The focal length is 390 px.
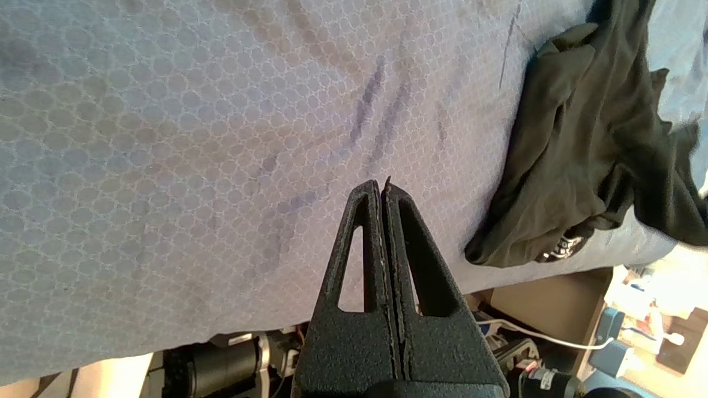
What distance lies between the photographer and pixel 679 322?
1.265m

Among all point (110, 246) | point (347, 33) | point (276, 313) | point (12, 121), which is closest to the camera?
point (12, 121)

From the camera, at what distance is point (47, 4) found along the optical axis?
123 millimetres

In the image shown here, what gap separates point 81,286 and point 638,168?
564mm

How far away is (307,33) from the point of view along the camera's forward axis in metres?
0.190

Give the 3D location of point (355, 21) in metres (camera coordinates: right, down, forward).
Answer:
(0.000, -0.094, 0.208)

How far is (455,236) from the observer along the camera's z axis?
338mm

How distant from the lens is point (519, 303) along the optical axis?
51.46 inches

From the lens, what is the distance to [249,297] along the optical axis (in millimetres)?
225

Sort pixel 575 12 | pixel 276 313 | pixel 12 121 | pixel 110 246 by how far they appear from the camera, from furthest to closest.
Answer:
pixel 575 12
pixel 276 313
pixel 110 246
pixel 12 121

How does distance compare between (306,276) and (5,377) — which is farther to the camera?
(306,276)

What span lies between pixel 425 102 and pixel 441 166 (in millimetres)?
54

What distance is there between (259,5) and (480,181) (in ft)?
0.761

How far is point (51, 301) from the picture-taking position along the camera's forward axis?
15.5 centimetres

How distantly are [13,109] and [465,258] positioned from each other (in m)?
0.333

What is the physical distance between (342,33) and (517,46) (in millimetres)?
183

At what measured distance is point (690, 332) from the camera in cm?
125.2

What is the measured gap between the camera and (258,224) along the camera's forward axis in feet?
0.668

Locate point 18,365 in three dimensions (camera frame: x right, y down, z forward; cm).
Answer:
(-14.5, 7.2, 16.1)

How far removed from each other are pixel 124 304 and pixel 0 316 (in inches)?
1.71

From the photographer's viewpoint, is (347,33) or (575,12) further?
(575,12)

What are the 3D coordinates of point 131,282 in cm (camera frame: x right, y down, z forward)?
(-10.1, 3.8, 17.2)

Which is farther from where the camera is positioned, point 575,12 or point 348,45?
point 575,12
